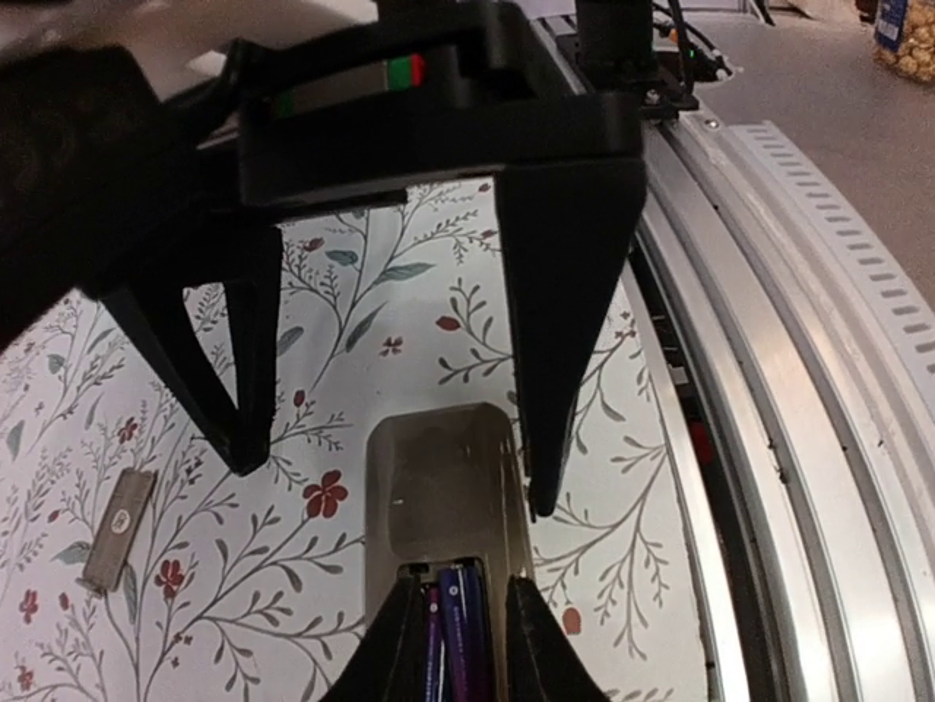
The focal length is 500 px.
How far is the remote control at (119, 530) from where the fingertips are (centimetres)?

16.7

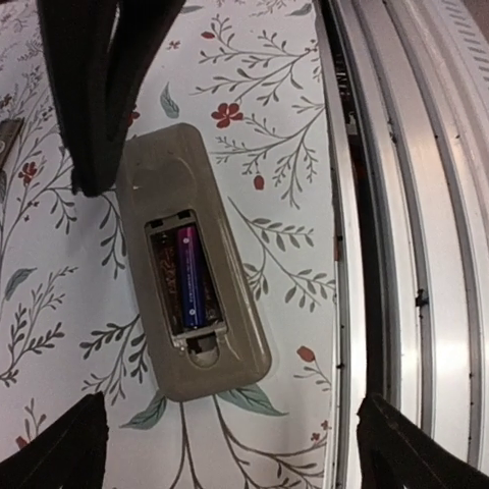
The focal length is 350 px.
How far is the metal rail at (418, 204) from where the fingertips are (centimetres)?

14.0

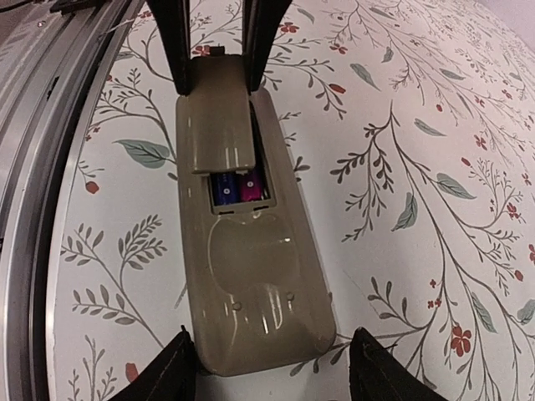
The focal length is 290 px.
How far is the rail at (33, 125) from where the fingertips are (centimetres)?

18.8

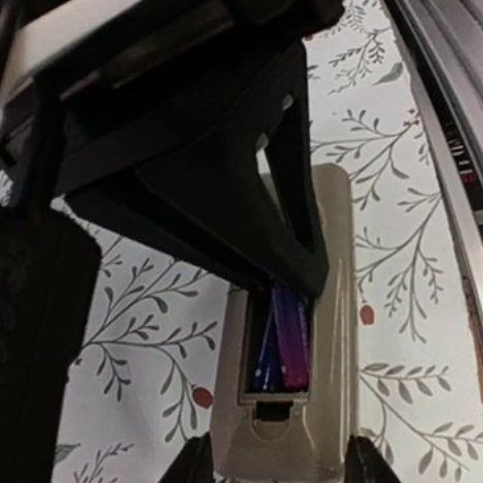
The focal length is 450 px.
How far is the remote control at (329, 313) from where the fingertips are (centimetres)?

6.0

